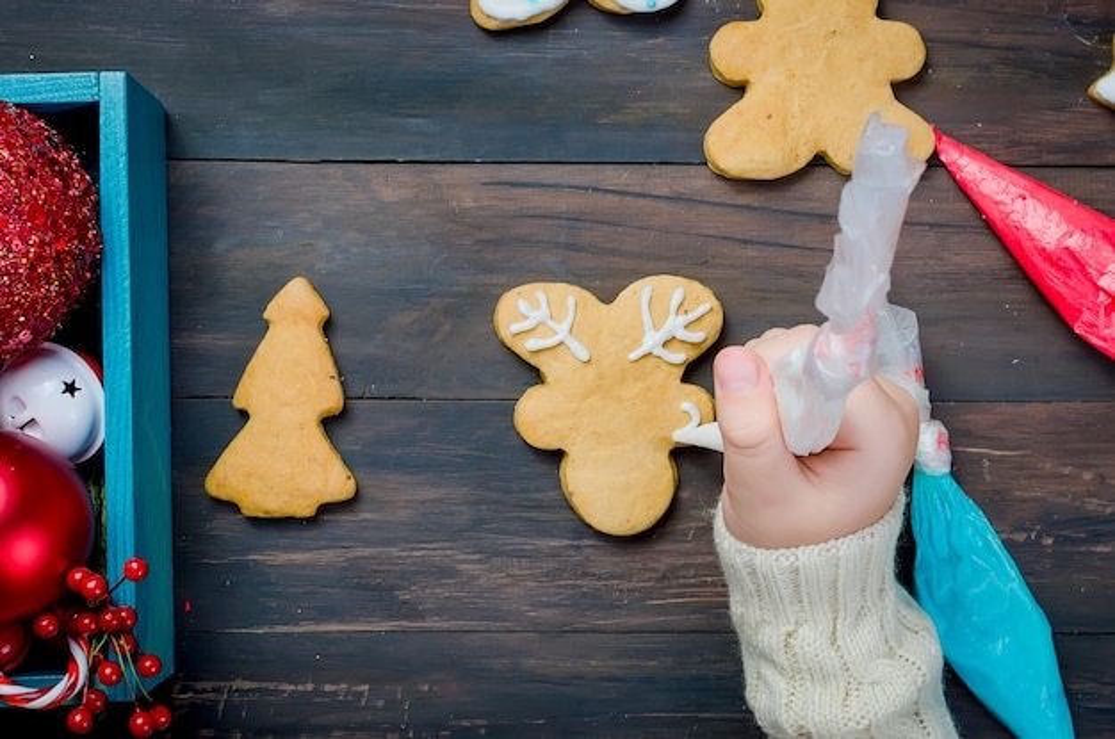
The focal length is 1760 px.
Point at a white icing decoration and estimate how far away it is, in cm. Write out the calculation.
Position in the image: (553, 324)
Edge pixels: (519, 307), (588, 355)
Size in the image = √((588 − 519)² + (355 − 307)²) = 84 px
Real size ≈ 2.8 cm
Distance = focal length × real size ÷ size in the image = 1760 × 2.8 ÷ 84 = 58.7 cm
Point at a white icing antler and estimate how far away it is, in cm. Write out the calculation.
Position in the image: (668, 328)
Edge pixels: (634, 360), (702, 303)
Size in the image = √((702 − 634)² + (360 − 303)²) = 89 px
Real size ≈ 3.0 cm
Distance = focal length × real size ÷ size in the image = 1760 × 3.0 ÷ 89 = 59.3 cm
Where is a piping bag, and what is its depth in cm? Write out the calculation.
Position in the image: (1044, 239)
Edge pixels: (937, 130), (1114, 358)
Size in the image = √((1114 − 937)² + (358 − 130)²) = 289 px
Real size ≈ 9.7 cm
Distance = focal length × real size ÷ size in the image = 1760 × 9.7 ÷ 289 = 59.1 cm
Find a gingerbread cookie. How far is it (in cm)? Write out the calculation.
Position in the image: (611, 389)
Edge pixels: (606, 305), (620, 535)
Size in the image = √((620 − 606)² + (535 − 305)²) = 230 px
Real size ≈ 7.7 cm
Distance = focal length × real size ÷ size in the image = 1760 × 7.7 ÷ 230 = 58.9 cm
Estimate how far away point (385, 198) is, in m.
0.60
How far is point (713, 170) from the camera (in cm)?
59.9
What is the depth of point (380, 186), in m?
0.60
